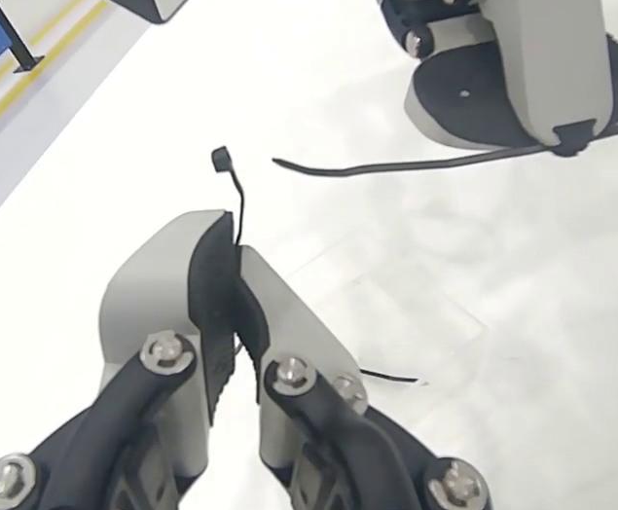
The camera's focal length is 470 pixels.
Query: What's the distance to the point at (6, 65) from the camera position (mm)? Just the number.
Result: 2128
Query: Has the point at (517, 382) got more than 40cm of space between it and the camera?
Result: nope
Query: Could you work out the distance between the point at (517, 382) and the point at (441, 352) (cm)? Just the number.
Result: 4
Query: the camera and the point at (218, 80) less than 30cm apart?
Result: nope
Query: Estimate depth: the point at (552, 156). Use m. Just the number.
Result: 0.35
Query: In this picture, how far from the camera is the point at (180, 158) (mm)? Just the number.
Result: 420
